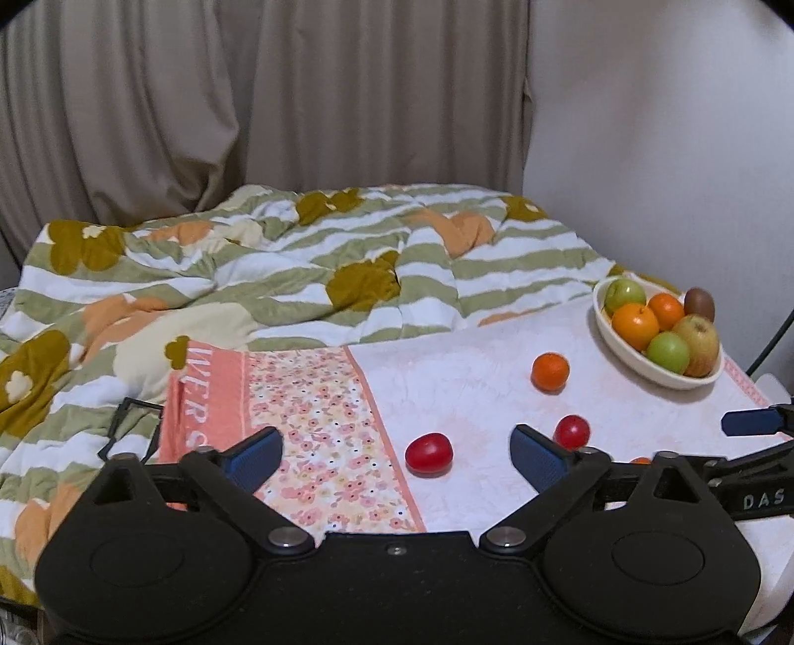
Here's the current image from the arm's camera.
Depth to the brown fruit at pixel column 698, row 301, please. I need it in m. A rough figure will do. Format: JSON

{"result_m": 0.36}

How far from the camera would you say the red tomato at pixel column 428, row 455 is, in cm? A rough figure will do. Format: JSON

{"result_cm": 26}

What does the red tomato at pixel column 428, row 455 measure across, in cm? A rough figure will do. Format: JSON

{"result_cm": 4}

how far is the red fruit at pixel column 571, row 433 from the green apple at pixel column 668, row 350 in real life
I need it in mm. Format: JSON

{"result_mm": 162}

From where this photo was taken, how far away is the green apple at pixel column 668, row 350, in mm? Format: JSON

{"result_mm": 312}

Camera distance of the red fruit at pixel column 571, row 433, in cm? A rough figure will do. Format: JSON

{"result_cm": 27}

